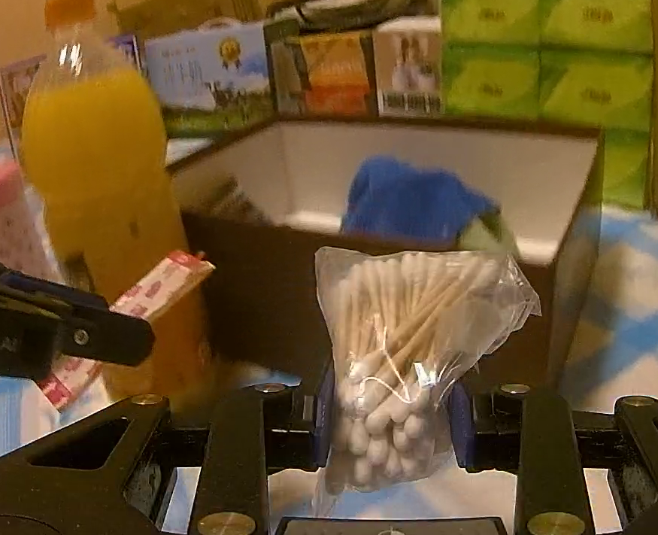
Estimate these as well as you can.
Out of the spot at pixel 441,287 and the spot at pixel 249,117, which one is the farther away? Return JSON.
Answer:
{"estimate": "spot at pixel 249,117"}
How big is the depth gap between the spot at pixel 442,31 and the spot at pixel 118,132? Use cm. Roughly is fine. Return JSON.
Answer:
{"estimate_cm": 34}
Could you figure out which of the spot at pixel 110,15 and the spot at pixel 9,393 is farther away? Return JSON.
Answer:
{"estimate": "spot at pixel 110,15"}
